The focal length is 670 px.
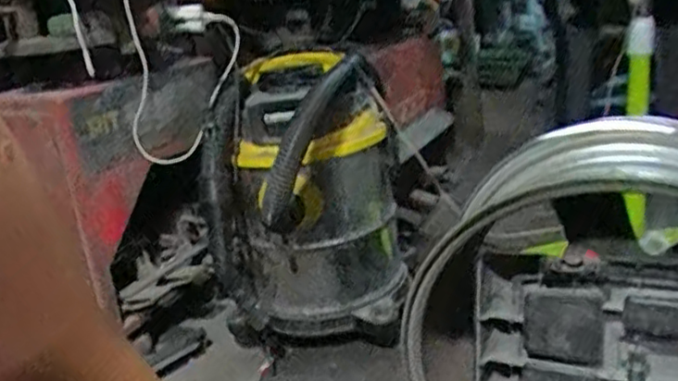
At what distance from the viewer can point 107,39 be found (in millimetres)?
1024

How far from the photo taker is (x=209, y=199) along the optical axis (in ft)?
3.443

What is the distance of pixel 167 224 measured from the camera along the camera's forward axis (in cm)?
136.9

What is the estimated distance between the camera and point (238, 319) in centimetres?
120.0

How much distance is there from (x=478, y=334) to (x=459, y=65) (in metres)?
1.951

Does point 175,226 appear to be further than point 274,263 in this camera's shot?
Yes

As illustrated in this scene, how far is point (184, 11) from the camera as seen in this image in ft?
3.683

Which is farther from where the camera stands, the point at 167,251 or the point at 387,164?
the point at 167,251

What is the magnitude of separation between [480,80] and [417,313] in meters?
1.745

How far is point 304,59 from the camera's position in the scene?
117.5 cm

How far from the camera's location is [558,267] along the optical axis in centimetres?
60.5

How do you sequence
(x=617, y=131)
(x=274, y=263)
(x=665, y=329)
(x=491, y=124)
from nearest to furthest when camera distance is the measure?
(x=665, y=329) → (x=617, y=131) → (x=274, y=263) → (x=491, y=124)

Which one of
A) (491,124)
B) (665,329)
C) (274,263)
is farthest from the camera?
(491,124)

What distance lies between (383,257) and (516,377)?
57.6cm

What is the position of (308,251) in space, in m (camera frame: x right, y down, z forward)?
(-0.053, 0.109, 1.190)

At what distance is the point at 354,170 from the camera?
122.1 cm

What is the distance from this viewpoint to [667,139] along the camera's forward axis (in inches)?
27.40

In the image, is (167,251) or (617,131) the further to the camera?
(167,251)

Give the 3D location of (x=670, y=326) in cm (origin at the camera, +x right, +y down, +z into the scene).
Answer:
(28.3, 11.7, 57.6)

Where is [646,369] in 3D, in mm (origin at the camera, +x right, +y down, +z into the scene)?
(271, 158, 592)

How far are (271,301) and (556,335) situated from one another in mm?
650

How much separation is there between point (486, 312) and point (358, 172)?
0.599m

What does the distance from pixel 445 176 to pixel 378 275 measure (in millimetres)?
743
